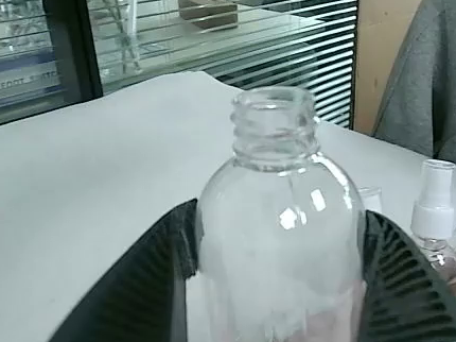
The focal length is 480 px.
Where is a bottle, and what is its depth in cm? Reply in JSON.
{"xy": [281, 218], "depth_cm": 11.5}
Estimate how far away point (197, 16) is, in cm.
101.4
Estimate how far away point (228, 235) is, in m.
0.12
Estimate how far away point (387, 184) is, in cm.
57.6
